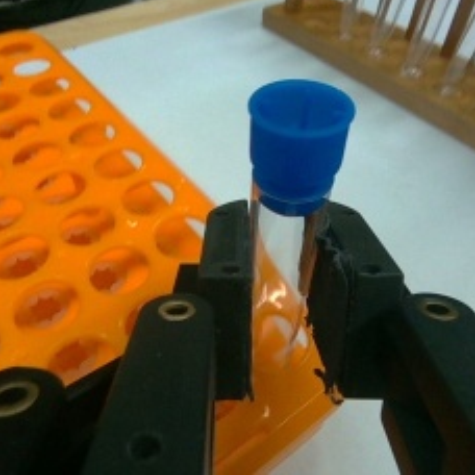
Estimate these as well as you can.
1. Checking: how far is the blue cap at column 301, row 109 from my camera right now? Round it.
About 0.07 m.
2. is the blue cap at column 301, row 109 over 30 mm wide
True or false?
False.
